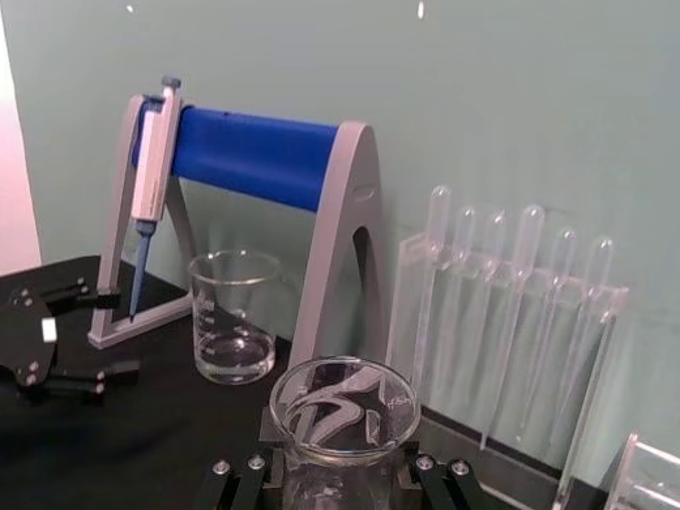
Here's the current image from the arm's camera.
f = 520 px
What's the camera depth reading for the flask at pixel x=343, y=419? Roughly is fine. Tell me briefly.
I'd say 165 mm.

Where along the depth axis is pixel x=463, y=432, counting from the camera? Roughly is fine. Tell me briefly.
481 mm.

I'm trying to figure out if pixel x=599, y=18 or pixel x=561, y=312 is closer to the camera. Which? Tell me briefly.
Should be pixel x=599, y=18.

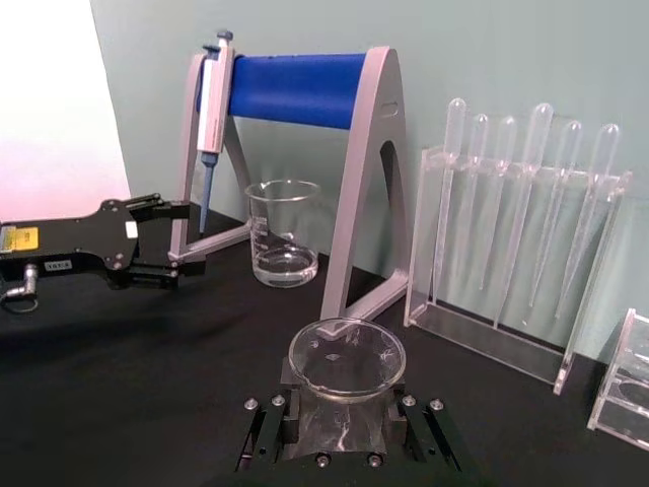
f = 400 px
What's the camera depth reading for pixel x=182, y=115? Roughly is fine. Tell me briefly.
I'd say 749 mm.

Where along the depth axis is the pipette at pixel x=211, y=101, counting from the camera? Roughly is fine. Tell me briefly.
455 mm.

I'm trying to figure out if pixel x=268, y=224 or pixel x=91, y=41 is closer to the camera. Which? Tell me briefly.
Should be pixel x=268, y=224.

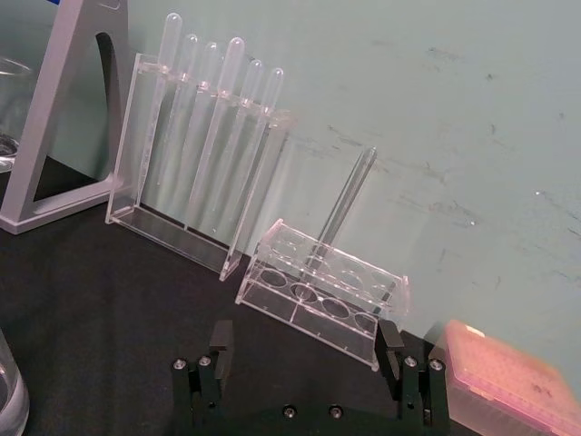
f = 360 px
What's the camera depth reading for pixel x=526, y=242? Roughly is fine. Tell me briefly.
I'd say 358 mm.

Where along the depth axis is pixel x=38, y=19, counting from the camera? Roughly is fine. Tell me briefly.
440 mm.

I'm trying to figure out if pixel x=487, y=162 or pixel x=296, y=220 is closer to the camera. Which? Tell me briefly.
Should be pixel x=487, y=162.

